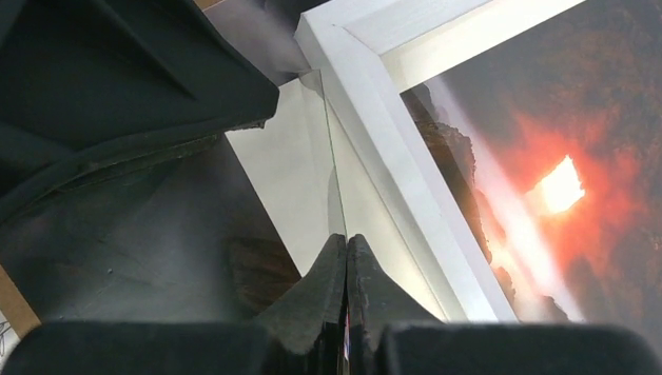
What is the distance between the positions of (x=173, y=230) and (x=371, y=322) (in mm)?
125

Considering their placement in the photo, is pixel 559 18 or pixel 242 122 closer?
pixel 242 122

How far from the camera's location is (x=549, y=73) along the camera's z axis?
217 millimetres

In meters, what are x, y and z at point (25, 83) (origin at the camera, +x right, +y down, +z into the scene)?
(-0.064, -0.022, 0.098)

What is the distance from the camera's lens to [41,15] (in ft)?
0.344

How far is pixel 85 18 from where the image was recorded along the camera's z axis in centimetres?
10.8

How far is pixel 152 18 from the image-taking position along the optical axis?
0.126 metres

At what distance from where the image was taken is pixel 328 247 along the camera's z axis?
0.130 meters

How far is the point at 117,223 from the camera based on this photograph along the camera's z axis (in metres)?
0.178

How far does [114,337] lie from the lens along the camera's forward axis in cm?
3.4

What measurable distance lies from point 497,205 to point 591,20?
4.27 inches

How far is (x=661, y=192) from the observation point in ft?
0.742

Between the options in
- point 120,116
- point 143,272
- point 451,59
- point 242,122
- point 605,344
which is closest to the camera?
point 605,344

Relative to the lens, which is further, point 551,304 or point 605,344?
point 551,304

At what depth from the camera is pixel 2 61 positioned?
9.5 centimetres

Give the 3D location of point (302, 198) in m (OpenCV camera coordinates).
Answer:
(-0.012, 0.005, 0.192)

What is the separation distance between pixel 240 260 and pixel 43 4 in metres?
0.111

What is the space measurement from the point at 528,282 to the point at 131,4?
19.4cm

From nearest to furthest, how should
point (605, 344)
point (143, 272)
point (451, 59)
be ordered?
point (605, 344) → point (143, 272) → point (451, 59)

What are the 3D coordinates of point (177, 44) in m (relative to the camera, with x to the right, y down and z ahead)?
(-0.043, -0.040, 0.130)

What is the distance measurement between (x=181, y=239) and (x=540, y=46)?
0.613ft

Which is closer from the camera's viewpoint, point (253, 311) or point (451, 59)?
point (253, 311)

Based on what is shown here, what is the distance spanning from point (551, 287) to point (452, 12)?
5.35 inches
